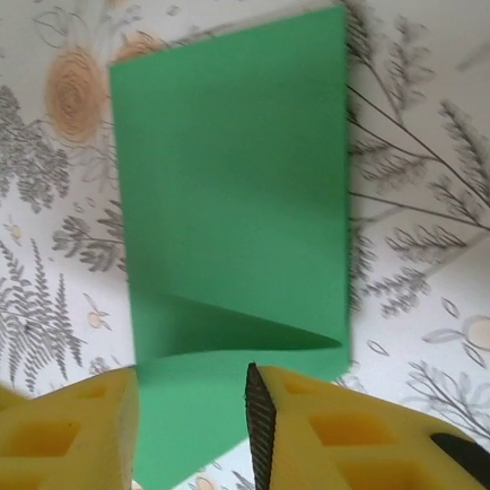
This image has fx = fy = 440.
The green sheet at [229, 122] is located 3.4 in from the end effector's fingertips.
